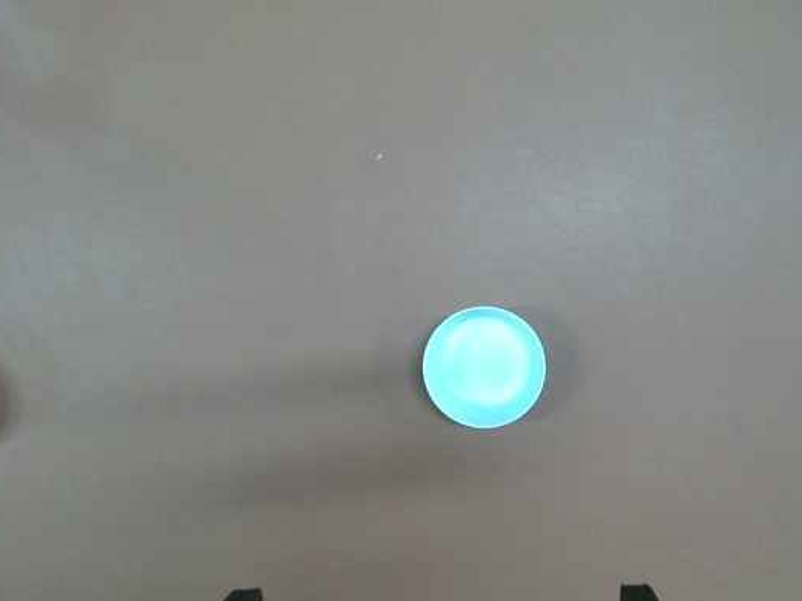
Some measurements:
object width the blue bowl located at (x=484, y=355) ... 122 millimetres
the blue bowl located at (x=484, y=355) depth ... 624 millimetres
